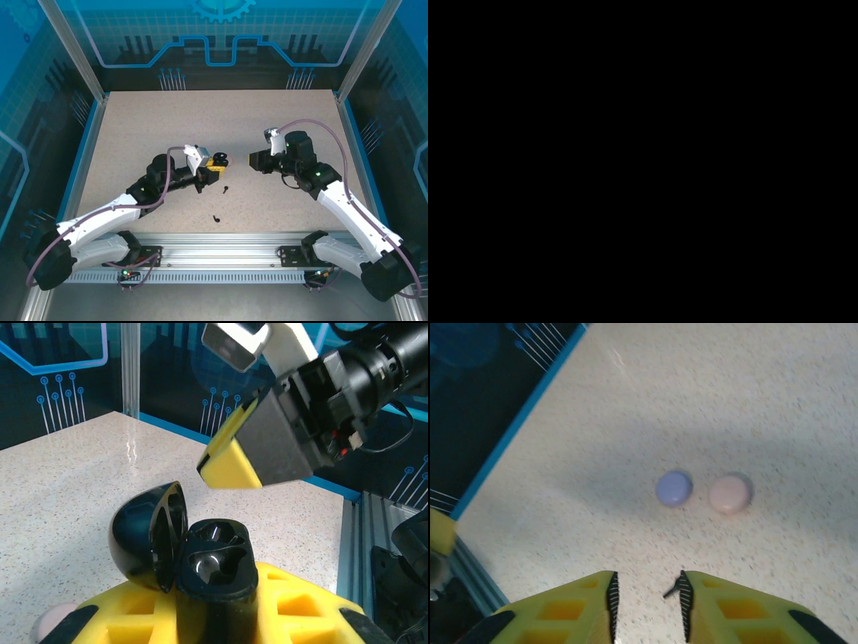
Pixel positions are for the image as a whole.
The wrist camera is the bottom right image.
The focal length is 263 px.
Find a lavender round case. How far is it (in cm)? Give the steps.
Pixel: (674, 488)
Edge pixels: (660, 502), (687, 475)
Size in the image = √((687 − 660)² + (502 − 475)²) = 38 px
True size ≈ 5.2 cm
Distance = focal length × true size / size in the image = 263 × 5.2 / 38 = 36.0 cm
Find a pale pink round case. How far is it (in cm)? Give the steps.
Pixel: (730, 492)
Edge pixels: (709, 495), (749, 495)
Size in the image = 749 − 709 = 40 px
True size ≈ 4.7 cm
Distance = focal length × true size / size in the image = 263 × 4.7 / 40 = 30.9 cm
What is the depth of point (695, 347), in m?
0.479
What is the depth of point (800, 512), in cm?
28.1
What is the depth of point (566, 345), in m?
0.780
